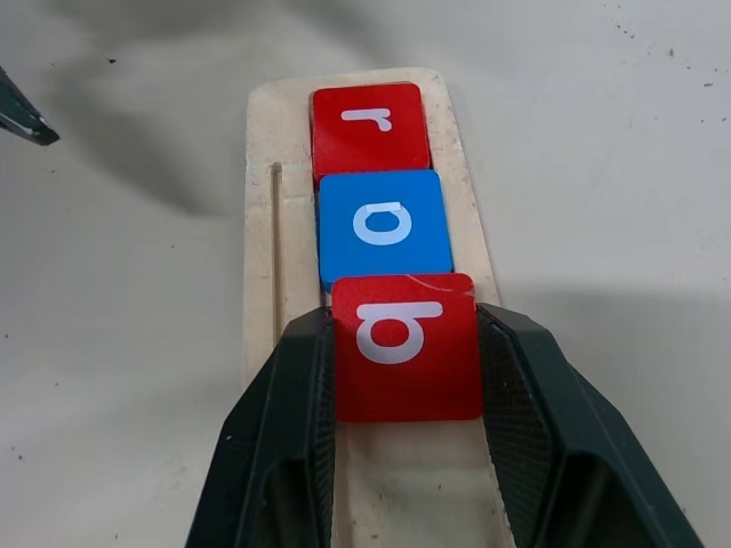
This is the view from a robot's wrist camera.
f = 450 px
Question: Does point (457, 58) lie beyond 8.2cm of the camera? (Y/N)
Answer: Y

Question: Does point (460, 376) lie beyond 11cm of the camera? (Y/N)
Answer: N

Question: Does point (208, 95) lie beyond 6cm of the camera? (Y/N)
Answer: Y

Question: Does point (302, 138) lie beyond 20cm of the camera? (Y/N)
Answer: N

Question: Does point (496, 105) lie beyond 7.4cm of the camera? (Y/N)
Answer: Y

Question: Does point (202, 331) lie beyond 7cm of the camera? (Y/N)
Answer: Y

